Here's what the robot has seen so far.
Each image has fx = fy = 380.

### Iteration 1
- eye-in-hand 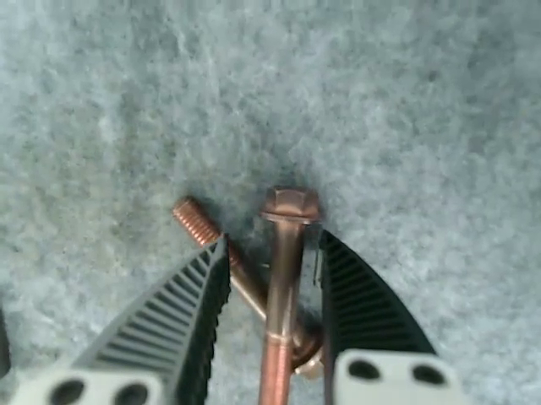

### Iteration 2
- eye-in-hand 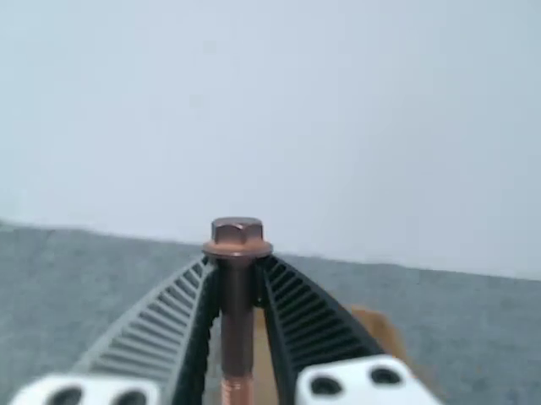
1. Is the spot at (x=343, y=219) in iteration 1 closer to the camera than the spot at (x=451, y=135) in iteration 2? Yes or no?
Yes.
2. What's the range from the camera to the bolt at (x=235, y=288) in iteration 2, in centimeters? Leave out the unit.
11.7
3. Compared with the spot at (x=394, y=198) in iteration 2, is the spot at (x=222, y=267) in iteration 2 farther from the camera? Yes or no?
No.
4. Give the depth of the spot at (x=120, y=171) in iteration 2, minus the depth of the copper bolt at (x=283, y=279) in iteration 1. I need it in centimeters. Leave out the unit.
38.5
